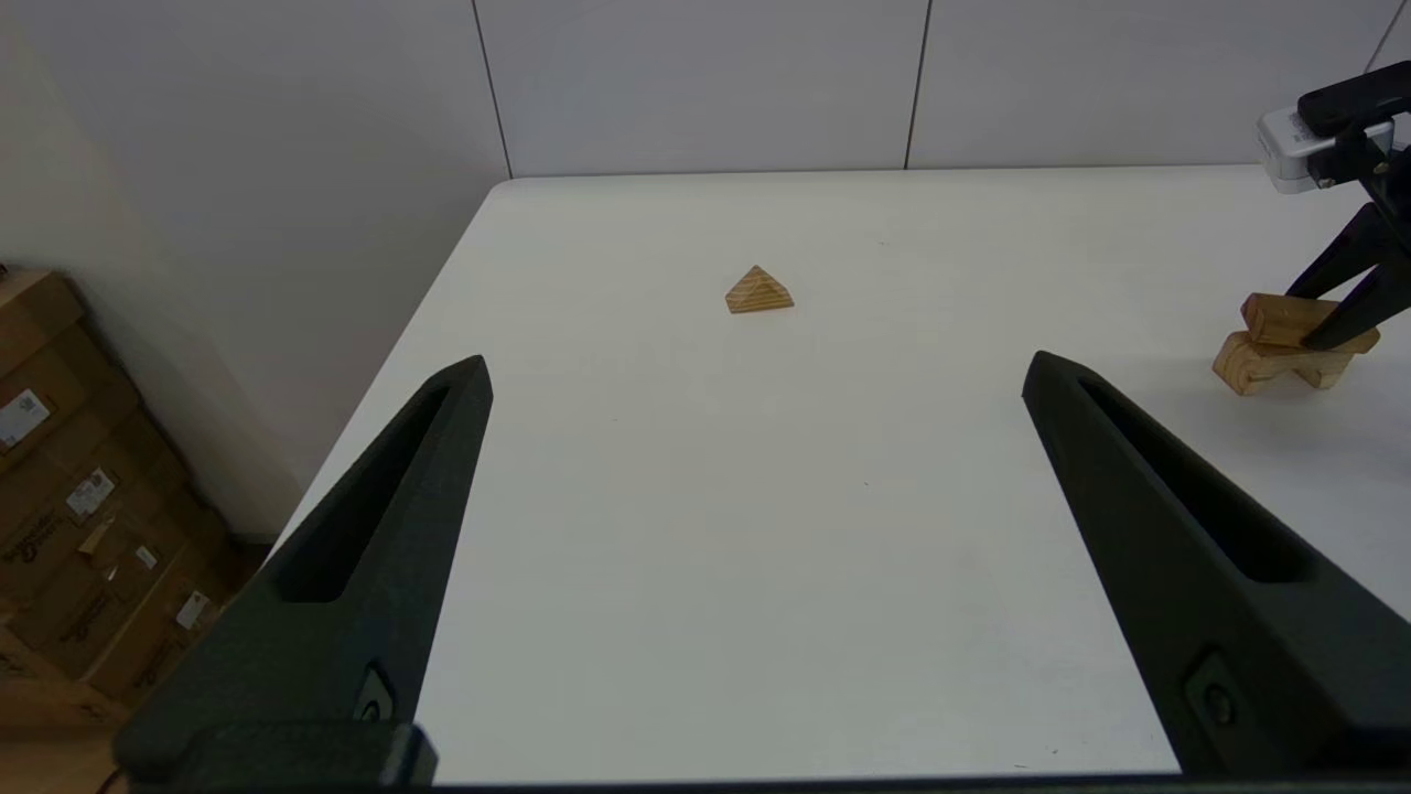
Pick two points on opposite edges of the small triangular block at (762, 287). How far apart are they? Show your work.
Actual size ≈ 4.1 cm
Edge pixels: (728, 292), (782, 285)
Apparent size = √((782 − 728)² + (292 − 285)²) = 54 px
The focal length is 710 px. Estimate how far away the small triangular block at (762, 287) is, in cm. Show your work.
Depth = focal length × actual size / apparent size = 710 × 4.1 / 54 = 53.9 cm
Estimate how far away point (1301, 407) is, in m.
0.43
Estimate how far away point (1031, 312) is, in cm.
51.5
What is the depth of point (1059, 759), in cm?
27.7
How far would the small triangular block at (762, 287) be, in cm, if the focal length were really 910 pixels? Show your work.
Depth = focal length × actual size / apparent size = 910 × 4.1 / 54 = 69.1 cm
